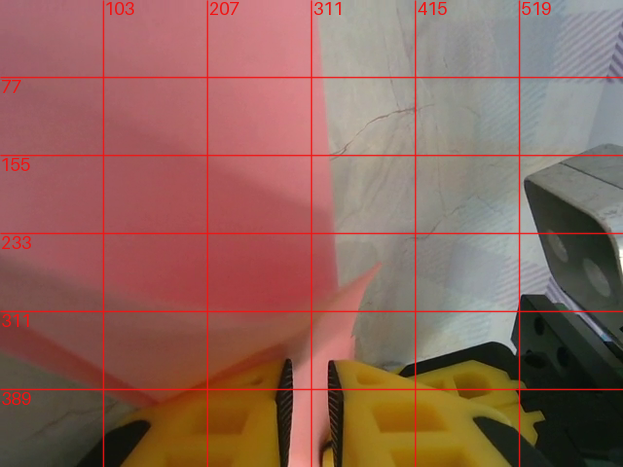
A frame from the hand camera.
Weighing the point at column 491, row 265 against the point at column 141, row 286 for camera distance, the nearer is the point at column 141, row 286.
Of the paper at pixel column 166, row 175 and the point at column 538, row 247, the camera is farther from the point at column 538, row 247.
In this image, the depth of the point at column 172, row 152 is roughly 6.1 cm.
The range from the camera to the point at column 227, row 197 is 7.1 cm.
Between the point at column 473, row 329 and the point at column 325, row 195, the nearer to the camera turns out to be the point at column 325, row 195.
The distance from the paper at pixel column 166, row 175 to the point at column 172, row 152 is 0.4 cm.
